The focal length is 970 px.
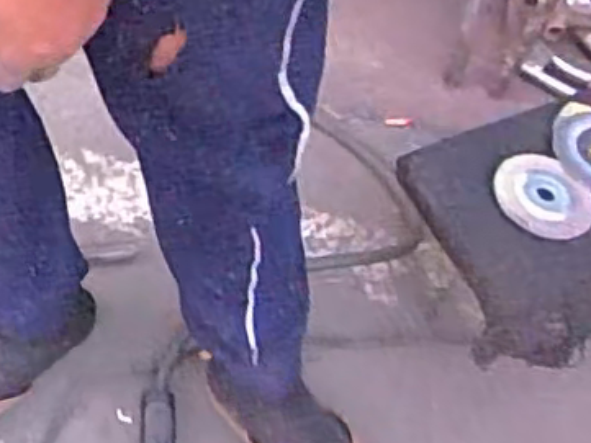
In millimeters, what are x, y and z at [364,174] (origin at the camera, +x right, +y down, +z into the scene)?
(71, -51, 1107)

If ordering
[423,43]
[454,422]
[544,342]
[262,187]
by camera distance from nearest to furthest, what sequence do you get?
[262,187]
[544,342]
[454,422]
[423,43]

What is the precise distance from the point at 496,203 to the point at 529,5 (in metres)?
0.450

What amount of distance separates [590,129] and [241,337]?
0.370 m

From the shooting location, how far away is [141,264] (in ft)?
3.354

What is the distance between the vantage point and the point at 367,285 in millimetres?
1039

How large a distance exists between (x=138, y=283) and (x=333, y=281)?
0.671ft

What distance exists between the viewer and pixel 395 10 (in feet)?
4.362

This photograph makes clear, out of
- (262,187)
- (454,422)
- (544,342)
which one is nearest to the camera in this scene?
(262,187)

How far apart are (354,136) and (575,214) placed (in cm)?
33.2

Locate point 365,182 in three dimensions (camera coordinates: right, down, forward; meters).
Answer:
(0.073, -0.041, 1.101)

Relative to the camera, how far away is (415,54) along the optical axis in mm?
1306

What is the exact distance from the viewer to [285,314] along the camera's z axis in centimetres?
79.9

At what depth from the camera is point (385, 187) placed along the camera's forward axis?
108.7cm

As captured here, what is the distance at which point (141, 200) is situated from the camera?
3.453ft

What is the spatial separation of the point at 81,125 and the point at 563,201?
50.2 centimetres

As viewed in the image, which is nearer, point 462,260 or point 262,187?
point 262,187

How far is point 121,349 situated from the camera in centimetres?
95.0

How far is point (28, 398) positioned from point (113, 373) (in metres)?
0.087

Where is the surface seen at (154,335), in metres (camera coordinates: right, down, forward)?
(-0.140, 0.114, 0.959)

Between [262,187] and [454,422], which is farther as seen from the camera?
[454,422]

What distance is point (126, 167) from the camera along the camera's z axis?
1.059m
